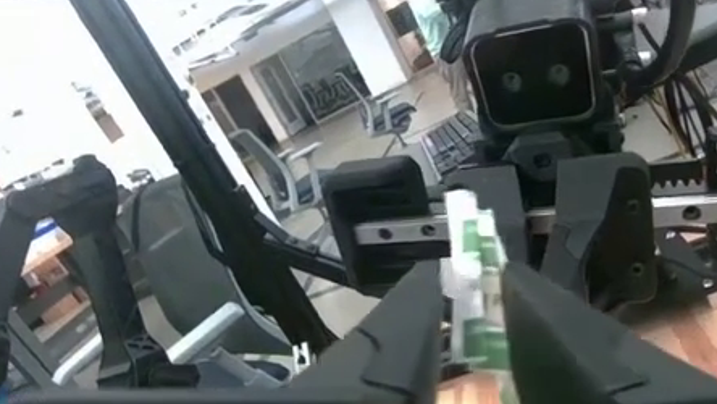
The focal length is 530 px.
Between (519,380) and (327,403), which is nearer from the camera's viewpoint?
(327,403)

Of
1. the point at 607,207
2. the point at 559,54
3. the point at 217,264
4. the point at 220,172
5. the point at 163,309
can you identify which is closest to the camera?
the point at 607,207

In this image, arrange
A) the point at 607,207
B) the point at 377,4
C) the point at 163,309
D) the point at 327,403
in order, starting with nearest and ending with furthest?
the point at 327,403
the point at 607,207
the point at 163,309
the point at 377,4

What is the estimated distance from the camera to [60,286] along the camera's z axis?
12.720 feet

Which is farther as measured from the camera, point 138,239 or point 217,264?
point 138,239

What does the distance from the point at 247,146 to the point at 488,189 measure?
3.41 meters

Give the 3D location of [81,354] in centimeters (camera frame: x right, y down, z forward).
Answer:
(-77.0, 42.8, 157.9)

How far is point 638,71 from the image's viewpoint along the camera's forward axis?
19.0 centimetres

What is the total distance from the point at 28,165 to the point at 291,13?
7.700 feet

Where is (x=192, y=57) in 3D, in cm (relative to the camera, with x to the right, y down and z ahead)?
(-141.4, -125.4, 471.4)

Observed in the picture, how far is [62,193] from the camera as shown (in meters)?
0.71

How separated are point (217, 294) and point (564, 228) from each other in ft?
4.60

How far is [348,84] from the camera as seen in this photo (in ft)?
15.92

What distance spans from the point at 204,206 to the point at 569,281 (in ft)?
1.54

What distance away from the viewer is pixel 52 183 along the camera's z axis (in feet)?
2.33

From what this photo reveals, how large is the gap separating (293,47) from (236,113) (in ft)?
2.55

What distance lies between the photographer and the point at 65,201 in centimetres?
71.0

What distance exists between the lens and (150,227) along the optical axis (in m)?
1.58

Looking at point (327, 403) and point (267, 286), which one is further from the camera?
point (267, 286)

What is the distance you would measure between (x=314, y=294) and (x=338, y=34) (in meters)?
4.46

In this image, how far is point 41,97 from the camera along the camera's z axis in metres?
4.03

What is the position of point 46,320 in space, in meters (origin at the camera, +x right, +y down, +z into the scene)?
(-2.086, 0.798, 3.814)

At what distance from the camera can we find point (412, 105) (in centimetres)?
439.0
